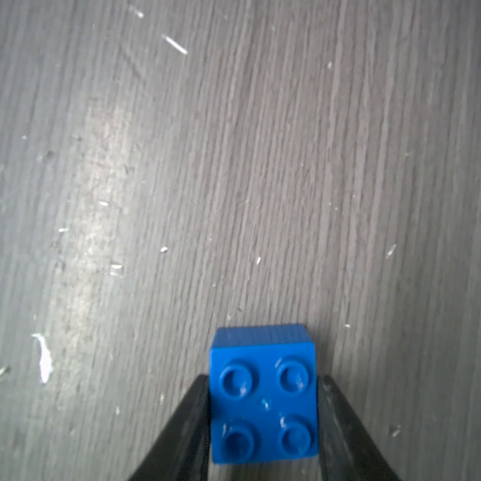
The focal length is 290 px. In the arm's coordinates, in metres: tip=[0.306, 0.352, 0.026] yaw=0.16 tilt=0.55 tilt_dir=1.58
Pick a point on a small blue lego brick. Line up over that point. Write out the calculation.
Small blue lego brick: at (264, 403)
Spot straight below the gripper: (275, 389)
Offset right in the picture ≈ -0.004 m
Offset up in the picture ≈ 0.001 m
Picture right, in the arm's axes = (cos(yaw), sin(yaw)) = (cos(0.16), sin(0.16)) = (0.987, 0.159)
Picture up, in the arm's axes = (-sin(yaw), cos(yaw)) = (-0.159, 0.987)
Move = offset right × picture right + offset up × picture up = -0.004 × (0.987, 0.159) + 0.001 × (-0.159, 0.987) = (-0.004, 0.000) m
New position = tip + move = (0.306, 0.352) + (-0.004, 0.000) = (0.302, 0.352) m
Length of the move = √((-0.004)² + 0.000²) = 0.004 m
Lined up already (within 0.02 m)? 0.004 < 0.02, so yes
